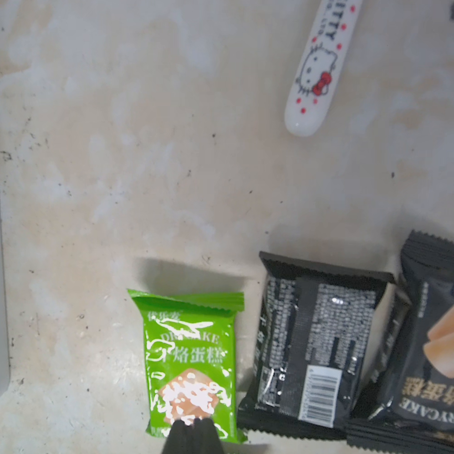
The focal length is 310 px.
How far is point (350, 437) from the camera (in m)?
0.133
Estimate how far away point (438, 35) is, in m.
0.112
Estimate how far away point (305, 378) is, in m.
0.133
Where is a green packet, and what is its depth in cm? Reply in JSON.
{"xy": [188, 323], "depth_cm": 13.8}
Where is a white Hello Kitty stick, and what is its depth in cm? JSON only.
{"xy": [322, 59], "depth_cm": 11.0}
